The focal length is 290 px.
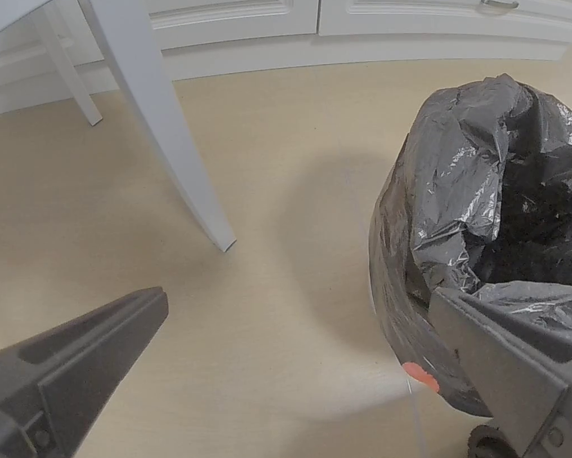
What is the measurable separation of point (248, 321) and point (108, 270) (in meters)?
0.209

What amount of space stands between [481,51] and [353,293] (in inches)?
25.45

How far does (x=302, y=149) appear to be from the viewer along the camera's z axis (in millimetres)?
461

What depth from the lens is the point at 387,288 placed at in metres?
0.184

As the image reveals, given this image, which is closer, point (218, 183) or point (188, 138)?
point (188, 138)

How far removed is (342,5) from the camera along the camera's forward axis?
0.396 m

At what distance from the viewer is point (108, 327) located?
7.3cm

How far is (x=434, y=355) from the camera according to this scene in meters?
0.155

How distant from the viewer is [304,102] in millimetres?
498

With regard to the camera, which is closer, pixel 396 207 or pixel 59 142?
pixel 396 207

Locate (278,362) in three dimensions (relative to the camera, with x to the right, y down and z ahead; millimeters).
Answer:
(-9, 161, 349)

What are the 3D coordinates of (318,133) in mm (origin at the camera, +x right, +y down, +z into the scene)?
(56, -159, 472)

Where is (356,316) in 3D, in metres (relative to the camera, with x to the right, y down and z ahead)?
(0.087, 0.113, 0.368)

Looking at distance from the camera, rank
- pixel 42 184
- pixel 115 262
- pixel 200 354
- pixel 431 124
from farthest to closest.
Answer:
pixel 42 184 → pixel 115 262 → pixel 200 354 → pixel 431 124

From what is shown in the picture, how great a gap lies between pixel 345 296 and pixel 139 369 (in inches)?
10.80

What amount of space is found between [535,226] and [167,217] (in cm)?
46.0

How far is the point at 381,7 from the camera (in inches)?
16.01

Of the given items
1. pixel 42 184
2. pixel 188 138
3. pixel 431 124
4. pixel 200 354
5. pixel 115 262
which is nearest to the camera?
pixel 431 124

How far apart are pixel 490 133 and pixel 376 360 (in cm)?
29.8

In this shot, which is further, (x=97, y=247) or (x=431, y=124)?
(x=97, y=247)

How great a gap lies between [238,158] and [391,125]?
277mm

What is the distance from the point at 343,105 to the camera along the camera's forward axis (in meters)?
0.496

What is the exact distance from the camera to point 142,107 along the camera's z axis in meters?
0.147
